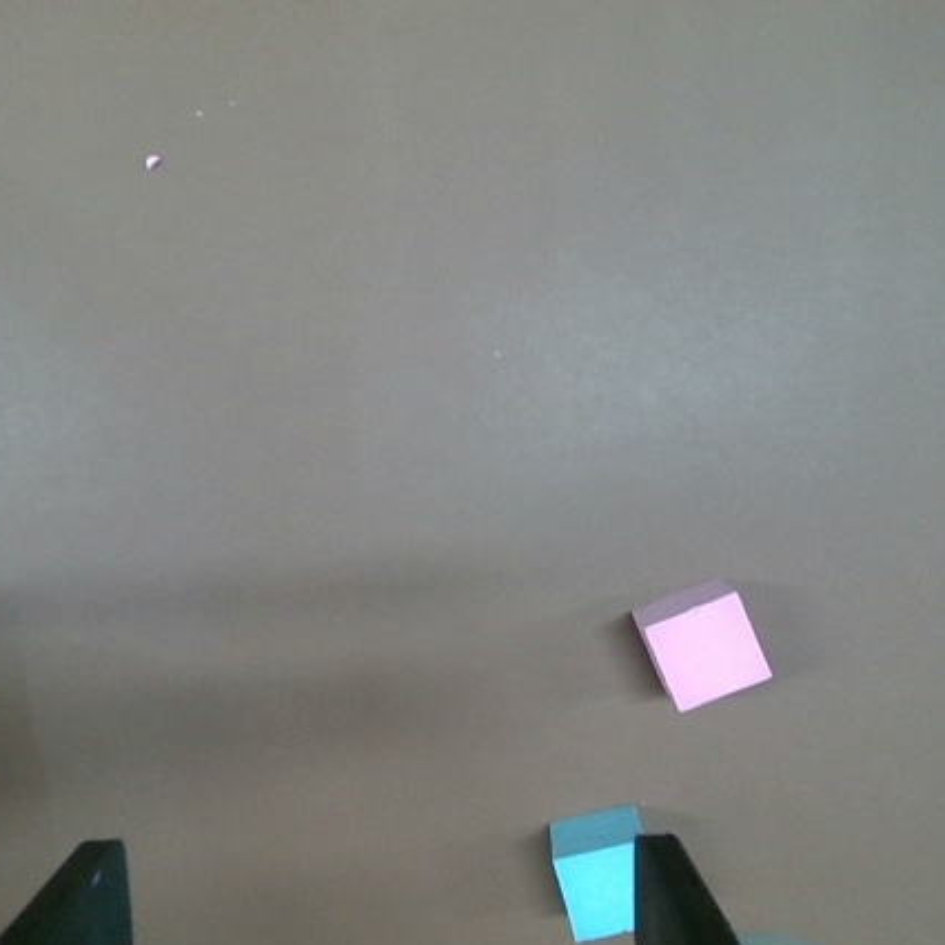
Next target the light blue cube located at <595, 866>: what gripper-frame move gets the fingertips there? Right: 0.116 m, down: 0.200 m, forward: 0.372 m.
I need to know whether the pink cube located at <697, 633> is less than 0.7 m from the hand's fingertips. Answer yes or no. Yes.
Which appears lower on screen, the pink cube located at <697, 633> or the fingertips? The fingertips.
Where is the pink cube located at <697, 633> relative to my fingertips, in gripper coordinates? Right: 0.174 m, down: 0.044 m, forward: 0.366 m.
